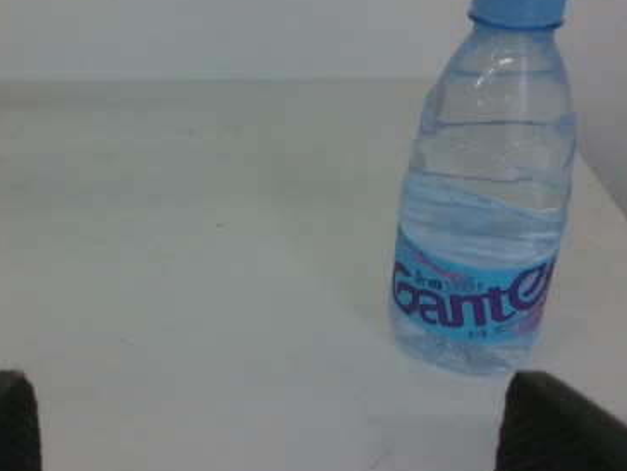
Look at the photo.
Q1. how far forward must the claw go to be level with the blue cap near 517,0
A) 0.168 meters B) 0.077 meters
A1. A

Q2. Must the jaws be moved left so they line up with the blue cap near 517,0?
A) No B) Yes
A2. A

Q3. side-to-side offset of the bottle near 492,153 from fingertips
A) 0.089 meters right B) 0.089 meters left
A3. A

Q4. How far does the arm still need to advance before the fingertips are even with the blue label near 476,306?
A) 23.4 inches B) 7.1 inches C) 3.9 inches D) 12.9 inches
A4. B

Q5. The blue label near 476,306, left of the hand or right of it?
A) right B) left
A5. A

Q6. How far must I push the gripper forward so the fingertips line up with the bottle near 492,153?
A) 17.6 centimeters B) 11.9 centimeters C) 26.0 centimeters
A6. A

